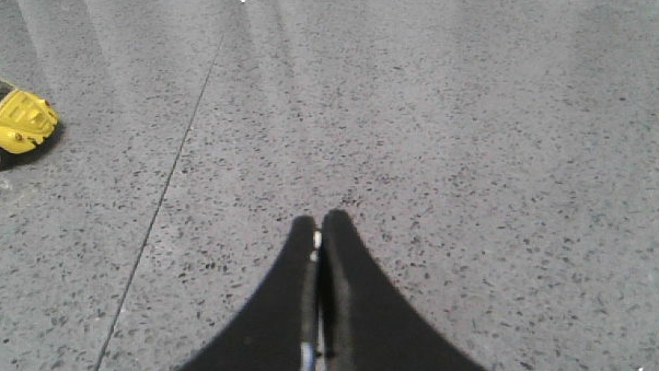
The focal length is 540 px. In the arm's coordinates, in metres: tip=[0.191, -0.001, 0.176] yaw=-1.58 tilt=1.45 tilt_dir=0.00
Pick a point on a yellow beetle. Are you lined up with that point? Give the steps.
Yellow beetle: pixel (8, 122)
Spot straight below the gripper: below the image
Offset right in the image ≈ -0.162 m
Offset up in the image ≈ 0.147 m
Image right, in the arm's axes = (cos(yaw), sin(yaw)) = (cos(-1.58), sin(-1.58)) = (-0.009, -1.000)
Image up, in the arm's axes = (-sin(yaw), cos(yaw)) = (1.000, -0.009)
Move = offset right × image right + offset up × image up = -0.162 × (-0.009, -1.000) + 0.147 × (1.000, -0.009) = (0.148, 0.161) m
Goal = tip + move = (0.191, -0.001) + (0.148, 0.161) = (0.339, 0.160) m
Distance to move = √(0.148² + 0.161²) = 0.219 m
Lined up (within 0.02 m)? 0.219 ≥ 0.02, so no
